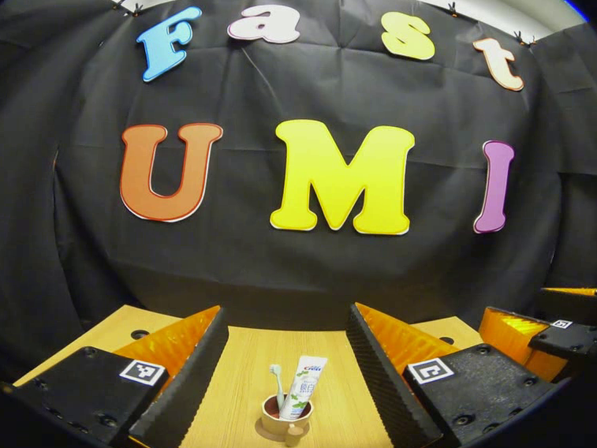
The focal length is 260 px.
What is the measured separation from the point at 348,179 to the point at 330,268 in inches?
9.94

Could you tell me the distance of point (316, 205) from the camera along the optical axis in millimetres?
596

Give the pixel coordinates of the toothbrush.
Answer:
(277, 371)

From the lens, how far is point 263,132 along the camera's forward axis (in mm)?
580

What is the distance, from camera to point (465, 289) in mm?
663

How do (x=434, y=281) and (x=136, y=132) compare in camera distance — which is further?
(x=434, y=281)

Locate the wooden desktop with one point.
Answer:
[238,397]

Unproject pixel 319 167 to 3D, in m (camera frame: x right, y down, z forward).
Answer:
(0.050, -0.152, 0.583)

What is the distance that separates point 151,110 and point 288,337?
818 millimetres

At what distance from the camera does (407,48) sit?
0.553 meters

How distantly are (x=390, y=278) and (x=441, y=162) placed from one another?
38.0cm

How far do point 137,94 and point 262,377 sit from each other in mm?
924

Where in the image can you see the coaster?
[266,434]

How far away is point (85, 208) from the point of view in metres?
0.521

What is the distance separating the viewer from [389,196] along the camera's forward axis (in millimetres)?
594

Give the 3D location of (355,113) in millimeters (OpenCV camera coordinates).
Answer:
(148, -318, 570)

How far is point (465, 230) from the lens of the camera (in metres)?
0.609

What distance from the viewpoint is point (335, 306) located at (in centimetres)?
63.6
